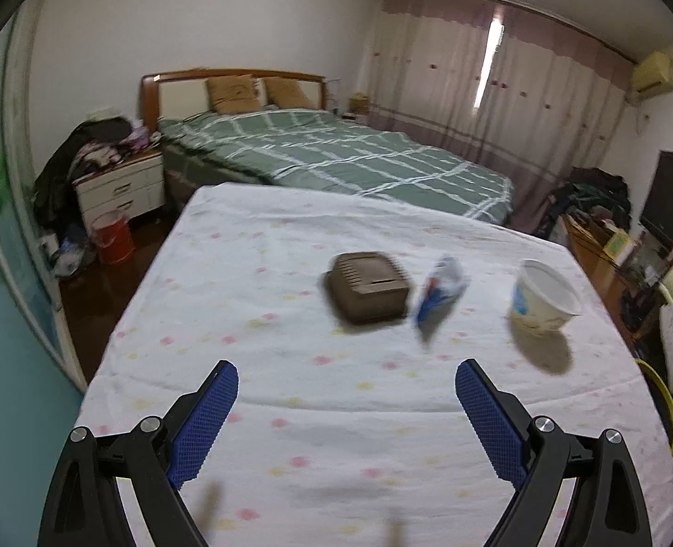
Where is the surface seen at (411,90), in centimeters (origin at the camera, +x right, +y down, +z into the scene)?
(81.8, -206.5, 266.7)

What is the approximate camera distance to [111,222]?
1213mm

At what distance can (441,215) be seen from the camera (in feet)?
1.291

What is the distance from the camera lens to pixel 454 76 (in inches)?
91.94

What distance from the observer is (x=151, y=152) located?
55.12 inches

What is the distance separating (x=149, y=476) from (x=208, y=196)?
1.183 ft

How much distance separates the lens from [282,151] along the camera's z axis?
1.290 metres

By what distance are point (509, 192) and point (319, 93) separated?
84.92 inches

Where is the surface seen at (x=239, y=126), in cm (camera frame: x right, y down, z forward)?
(-62.7, -95.8, 161.7)

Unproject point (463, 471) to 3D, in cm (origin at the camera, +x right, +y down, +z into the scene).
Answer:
(7.9, 12.3, 13.5)

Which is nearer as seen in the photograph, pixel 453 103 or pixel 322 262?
pixel 322 262

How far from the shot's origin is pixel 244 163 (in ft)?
3.645

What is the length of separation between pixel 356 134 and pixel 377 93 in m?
1.460

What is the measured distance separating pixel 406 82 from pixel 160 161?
8.732ft

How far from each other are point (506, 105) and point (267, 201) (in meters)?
3.033

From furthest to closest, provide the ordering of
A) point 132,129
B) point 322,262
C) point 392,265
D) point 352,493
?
1. point 132,129
2. point 322,262
3. point 392,265
4. point 352,493

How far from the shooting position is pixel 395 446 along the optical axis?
149 millimetres

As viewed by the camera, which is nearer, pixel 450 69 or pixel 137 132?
pixel 137 132

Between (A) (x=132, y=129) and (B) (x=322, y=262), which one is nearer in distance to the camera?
(B) (x=322, y=262)

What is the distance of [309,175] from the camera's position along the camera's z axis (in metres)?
1.062

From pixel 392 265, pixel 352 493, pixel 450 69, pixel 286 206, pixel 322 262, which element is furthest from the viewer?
pixel 450 69

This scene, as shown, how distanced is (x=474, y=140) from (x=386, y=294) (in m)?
3.047

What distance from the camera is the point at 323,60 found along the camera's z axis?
243.5 cm
